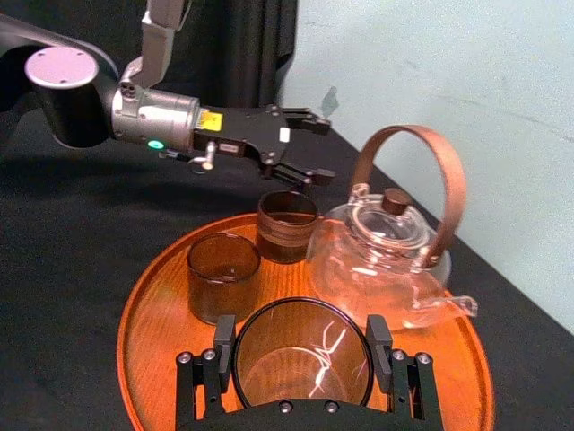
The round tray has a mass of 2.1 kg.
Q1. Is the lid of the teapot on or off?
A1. On the teapot

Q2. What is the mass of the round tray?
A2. The round tray has a mass of 2.1 kg.

Q3. Camera-to-spot at pixel (91, 76) range?
A3. Roughly 32.4 cm

Q4. What's the camera depth reading for the spot at pixel (466, 415)?
A4. Roughly 28.9 cm

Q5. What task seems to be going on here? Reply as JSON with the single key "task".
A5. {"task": "robot arms handling cups from a tea set"}

Q6. Does the spot at pixel (290, 384) appear deeper in the image than the tray located at (153, 306)?
A6. No

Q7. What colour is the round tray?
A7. Orange

